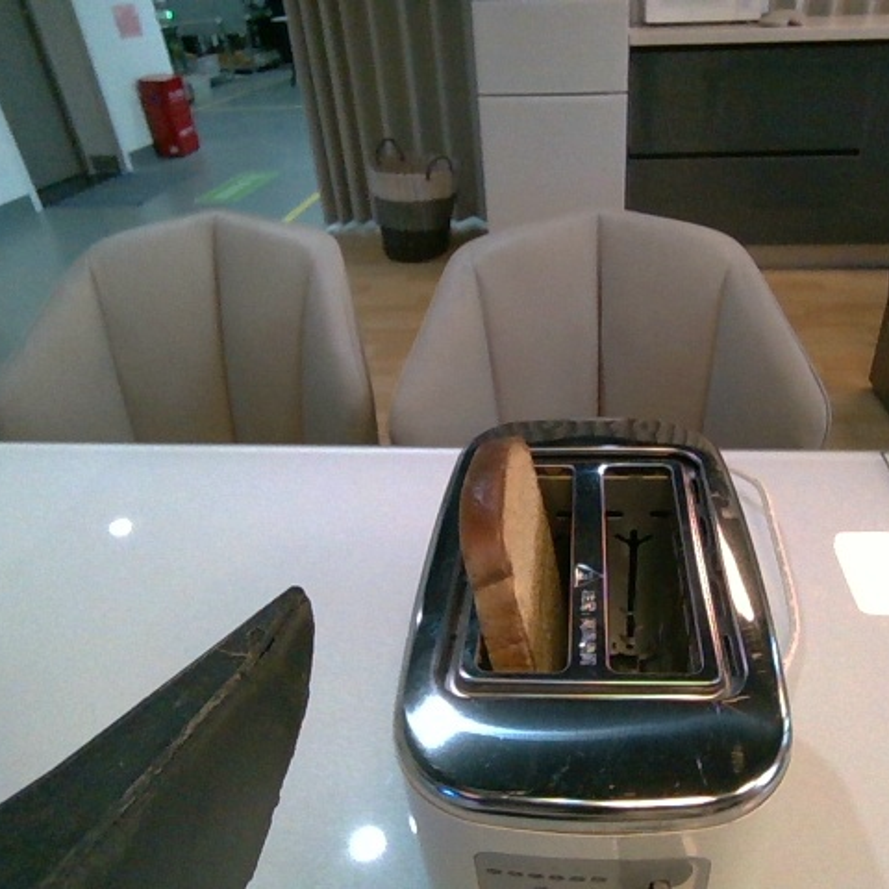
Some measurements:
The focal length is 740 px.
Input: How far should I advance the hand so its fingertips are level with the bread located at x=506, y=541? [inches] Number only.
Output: 6.3
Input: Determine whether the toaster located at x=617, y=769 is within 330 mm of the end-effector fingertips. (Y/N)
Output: Y
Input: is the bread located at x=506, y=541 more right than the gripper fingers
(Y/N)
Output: N
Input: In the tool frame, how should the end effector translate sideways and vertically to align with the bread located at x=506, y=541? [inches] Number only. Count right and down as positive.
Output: [-1.1, 4.3]
